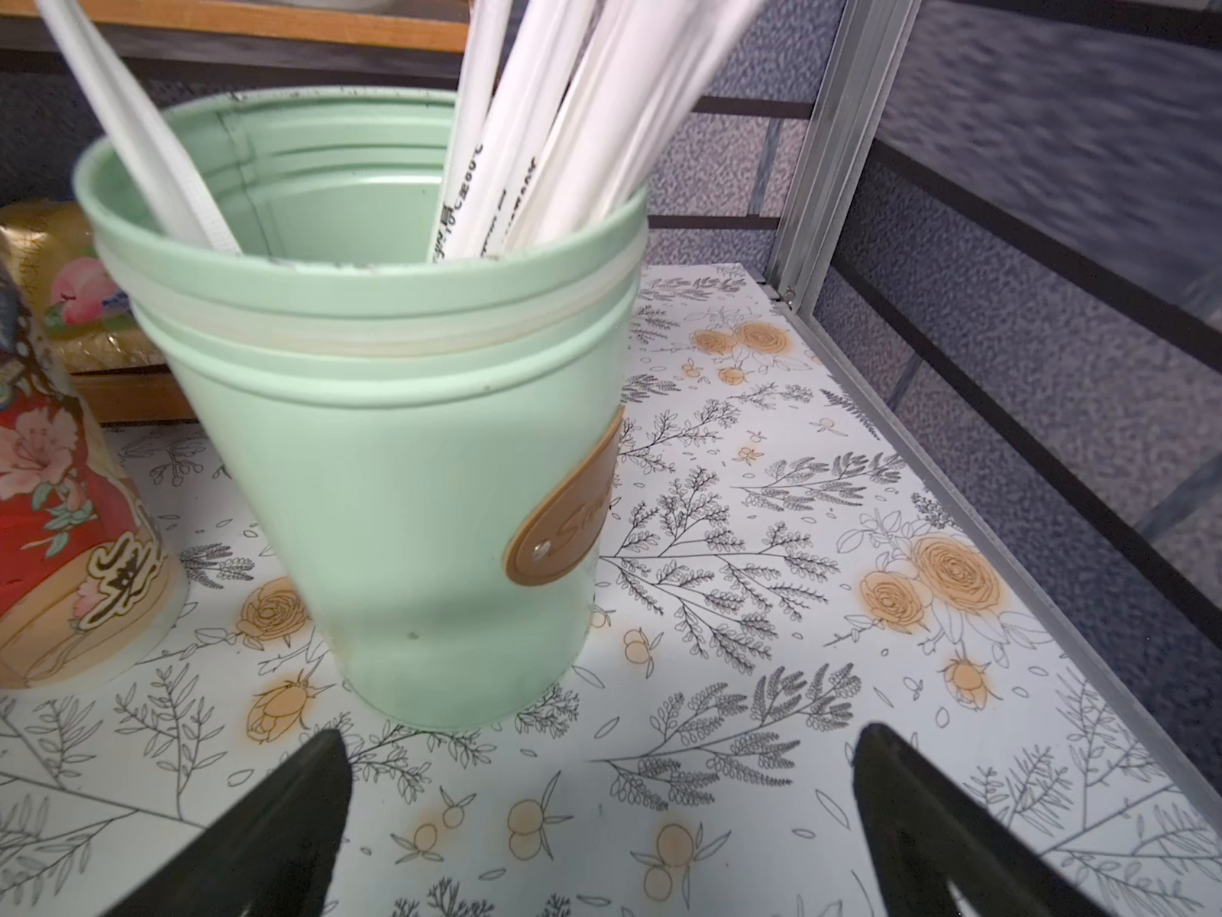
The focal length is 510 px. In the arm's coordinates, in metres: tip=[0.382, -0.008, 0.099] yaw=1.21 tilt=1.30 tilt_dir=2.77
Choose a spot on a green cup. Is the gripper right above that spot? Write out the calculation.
Green cup: pixel (396, 475)
Spot straight below the gripper: (578, 874)
Offset right in the picture ≈ -0.042 m
Offset up in the picture ≈ 0.034 m
Picture right, in the arm's axes = (cos(yaw), sin(yaw)) = (cos(1.21), sin(1.21)) = (0.353, 0.936)
Picture up, in the arm's axes = (-sin(yaw), cos(yaw)) = (-0.936, 0.353)
Move = offset right * picture right + offset up * picture up = -0.042 * (0.353, 0.936) + 0.034 * (-0.936, 0.353) = (-0.047, -0.027) m
New position = tip + move = (0.382, -0.008) + (-0.047, -0.027) = (0.335, -0.035) m
Length of the move = sqrt((-0.047)^2 + (-0.027)^2) = 0.054 m
Lined up (within 0.02 m)? 0.054 >= 0.02, so no
